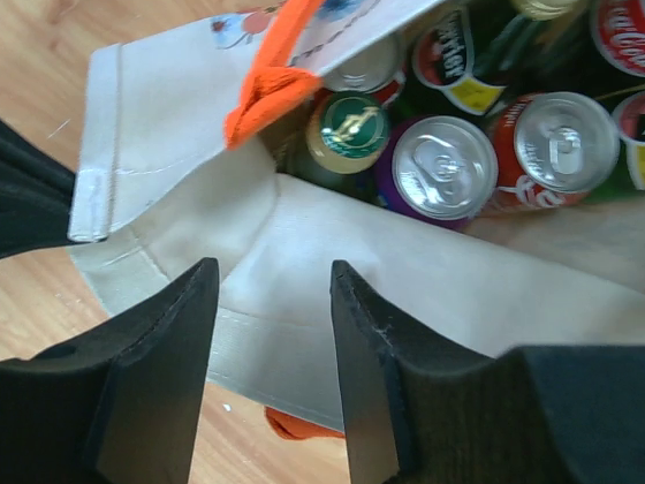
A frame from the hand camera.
<question>Suppose the purple can at (435, 169) is dragged straight away from the red can at (555, 140). Which way does it move in the camera's view, right or left?</question>
<answer>left</answer>
<question>If the box drawn around the red can at (555, 140) is expanded until it covers the purple can at (435, 169) too, which vertical edge of the box stays where it was, the left or right one?</question>
<answer>right</answer>
